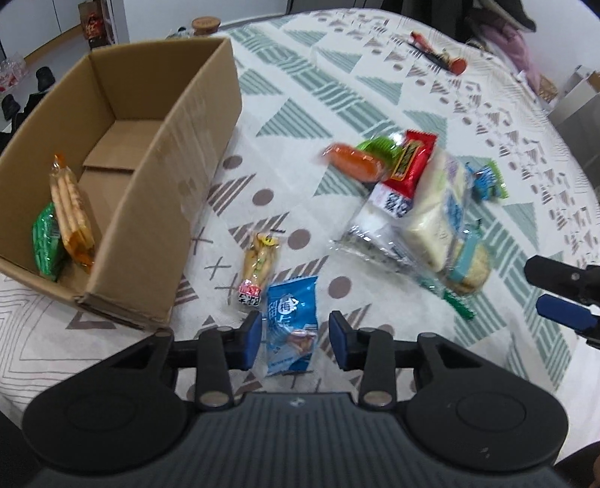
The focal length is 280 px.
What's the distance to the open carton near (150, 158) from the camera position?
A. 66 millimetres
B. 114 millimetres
B. 114 millimetres
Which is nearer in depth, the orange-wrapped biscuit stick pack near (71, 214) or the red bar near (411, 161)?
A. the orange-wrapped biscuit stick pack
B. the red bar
A. the orange-wrapped biscuit stick pack
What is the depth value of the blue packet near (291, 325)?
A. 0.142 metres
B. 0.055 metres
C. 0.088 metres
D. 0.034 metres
A. 0.142 metres
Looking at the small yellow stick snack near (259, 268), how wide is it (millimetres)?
19 millimetres
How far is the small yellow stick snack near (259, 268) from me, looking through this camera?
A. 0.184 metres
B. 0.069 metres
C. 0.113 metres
A. 0.184 metres
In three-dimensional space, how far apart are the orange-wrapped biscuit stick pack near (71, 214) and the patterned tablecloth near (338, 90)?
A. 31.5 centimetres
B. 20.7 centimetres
A. 31.5 centimetres
